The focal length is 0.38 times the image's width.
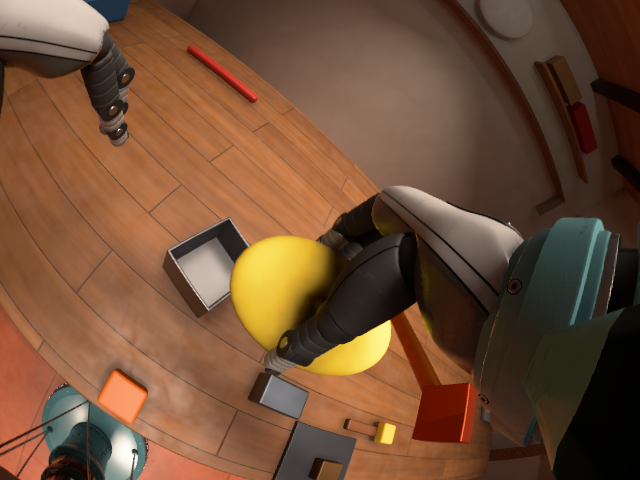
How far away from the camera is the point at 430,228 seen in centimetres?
7.6

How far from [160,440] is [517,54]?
10.133 ft

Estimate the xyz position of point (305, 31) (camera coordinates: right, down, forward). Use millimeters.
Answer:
(-144, -2071, 1816)

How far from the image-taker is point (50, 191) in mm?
241

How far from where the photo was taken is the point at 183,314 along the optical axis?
0.356 metres

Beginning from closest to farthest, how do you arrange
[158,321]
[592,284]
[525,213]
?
[592,284]
[158,321]
[525,213]

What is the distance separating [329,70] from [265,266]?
258.3 centimetres

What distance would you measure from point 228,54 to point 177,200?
75.1cm

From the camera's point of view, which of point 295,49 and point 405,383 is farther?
point 295,49

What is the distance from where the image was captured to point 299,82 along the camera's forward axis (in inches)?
87.86

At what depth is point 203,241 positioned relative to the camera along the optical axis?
1.339 feet

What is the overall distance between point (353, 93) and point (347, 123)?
0.346 meters

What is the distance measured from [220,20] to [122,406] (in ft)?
10.837

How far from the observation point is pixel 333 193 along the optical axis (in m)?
0.779

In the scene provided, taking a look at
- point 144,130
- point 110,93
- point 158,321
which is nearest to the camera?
point 110,93

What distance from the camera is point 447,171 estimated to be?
238.9cm

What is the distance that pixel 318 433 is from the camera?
0.391 metres

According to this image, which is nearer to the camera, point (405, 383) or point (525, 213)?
point (405, 383)

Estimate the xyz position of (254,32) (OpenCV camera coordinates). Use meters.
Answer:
(-0.705, -2.234, 1.909)

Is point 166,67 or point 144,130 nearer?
point 144,130

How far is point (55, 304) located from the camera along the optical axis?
0.207m

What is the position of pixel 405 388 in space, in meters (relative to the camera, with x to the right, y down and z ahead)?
(0.261, 0.454, 0.624)

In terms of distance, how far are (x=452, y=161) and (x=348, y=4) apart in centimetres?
193.7
